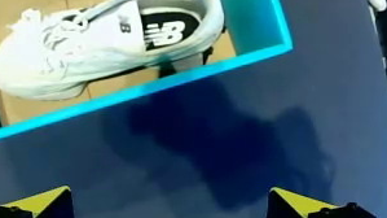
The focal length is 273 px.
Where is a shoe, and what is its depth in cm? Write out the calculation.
Position in the image: (109, 42)
Edge pixels: (100, 3), (113, 76)
Size in pixels = sqrt((113 - 100)**2 + (76 - 3)**2) = 74 px
Real size ~ 7.7 cm
Depth = focal length * real size / size in pixels = 273 * 7.7 / 74 = 28.4 cm
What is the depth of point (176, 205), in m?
0.371
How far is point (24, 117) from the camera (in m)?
0.343
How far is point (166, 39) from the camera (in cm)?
32.6
